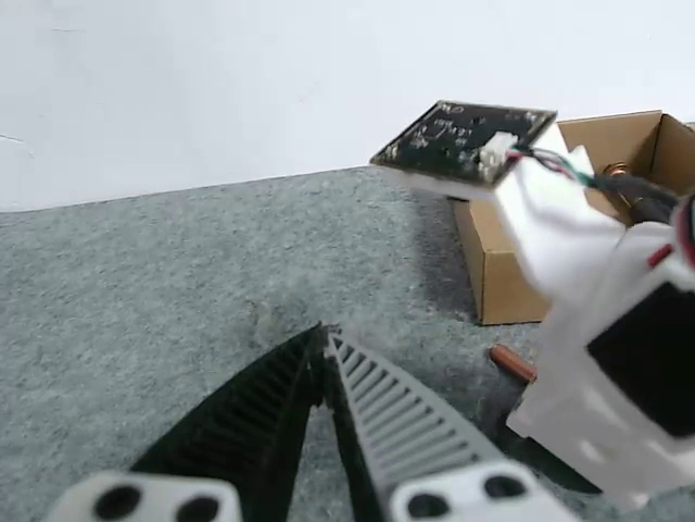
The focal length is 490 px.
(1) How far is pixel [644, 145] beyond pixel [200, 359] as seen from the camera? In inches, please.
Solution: 2.7 inches
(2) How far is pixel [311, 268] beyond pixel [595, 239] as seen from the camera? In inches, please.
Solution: 8.6 inches
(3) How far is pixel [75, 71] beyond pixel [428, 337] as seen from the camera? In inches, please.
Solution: 5.7 inches
